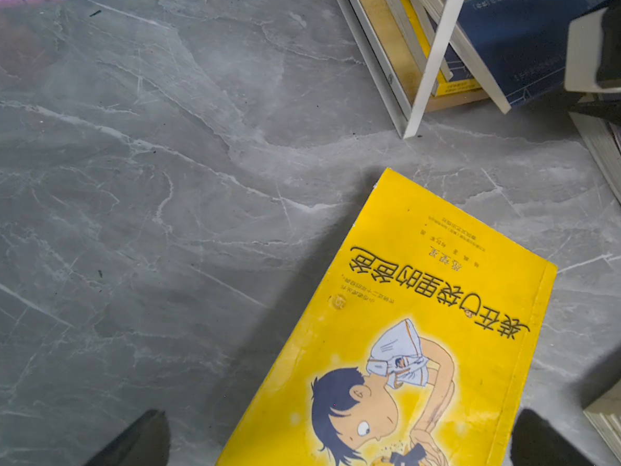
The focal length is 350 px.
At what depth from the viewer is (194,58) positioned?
336 mm

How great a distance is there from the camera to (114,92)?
32.0 centimetres

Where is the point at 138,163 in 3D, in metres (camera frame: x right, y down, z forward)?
(-0.134, -0.051, 0.291)

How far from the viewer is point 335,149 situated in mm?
297

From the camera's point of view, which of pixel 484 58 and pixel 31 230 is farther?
pixel 31 230

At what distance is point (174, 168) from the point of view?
0.950 ft

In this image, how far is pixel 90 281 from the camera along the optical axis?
0.26m

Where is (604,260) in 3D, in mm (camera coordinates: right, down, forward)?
(233, 21, 256)

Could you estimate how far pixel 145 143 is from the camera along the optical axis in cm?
29.9

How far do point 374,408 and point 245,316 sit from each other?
10.0 centimetres

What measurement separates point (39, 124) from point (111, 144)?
0.06 meters

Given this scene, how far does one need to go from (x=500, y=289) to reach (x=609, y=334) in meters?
0.09

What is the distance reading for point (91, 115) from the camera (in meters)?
0.31

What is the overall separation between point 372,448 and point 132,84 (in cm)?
32.8

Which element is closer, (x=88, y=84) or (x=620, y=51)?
(x=620, y=51)

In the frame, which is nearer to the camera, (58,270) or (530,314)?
(530,314)

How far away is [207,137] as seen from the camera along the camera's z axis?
301 mm

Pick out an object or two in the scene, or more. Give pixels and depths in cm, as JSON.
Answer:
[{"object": "yellow book", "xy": [403, 337], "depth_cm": 21.9}]
